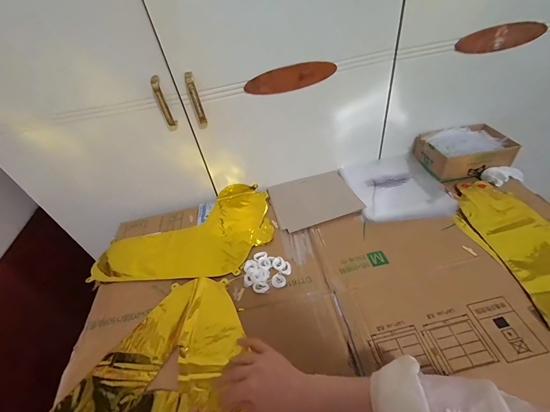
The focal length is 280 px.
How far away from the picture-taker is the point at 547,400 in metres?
0.38

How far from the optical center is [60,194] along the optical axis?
708mm

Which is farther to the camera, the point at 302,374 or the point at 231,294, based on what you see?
the point at 231,294

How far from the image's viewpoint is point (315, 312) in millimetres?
498

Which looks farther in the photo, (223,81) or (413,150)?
(413,150)

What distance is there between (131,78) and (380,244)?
2.035 ft

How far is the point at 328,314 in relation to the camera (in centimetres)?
49.1

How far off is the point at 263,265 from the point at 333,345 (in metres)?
0.20

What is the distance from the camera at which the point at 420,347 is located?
0.44 m

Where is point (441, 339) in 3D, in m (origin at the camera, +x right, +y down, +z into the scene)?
(0.268, 0.215, 0.444)

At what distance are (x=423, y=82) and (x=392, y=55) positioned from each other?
22.6 cm

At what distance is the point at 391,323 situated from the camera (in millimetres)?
465

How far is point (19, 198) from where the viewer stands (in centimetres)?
78.0

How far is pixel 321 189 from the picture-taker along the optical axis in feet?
2.53

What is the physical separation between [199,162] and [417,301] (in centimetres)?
55.4

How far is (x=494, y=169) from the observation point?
676mm

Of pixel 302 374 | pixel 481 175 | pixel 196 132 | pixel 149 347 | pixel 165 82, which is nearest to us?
pixel 302 374

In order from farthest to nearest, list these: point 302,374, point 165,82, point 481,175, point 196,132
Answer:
point 481,175
point 196,132
point 165,82
point 302,374

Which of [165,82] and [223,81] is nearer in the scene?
[165,82]

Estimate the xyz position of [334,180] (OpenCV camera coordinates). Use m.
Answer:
(0.164, -0.069, 0.753)

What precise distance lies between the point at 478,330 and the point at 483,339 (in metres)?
0.01

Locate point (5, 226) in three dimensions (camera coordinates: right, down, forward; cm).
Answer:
(-72.6, 5.6, 74.4)

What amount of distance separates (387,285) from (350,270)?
0.232 ft
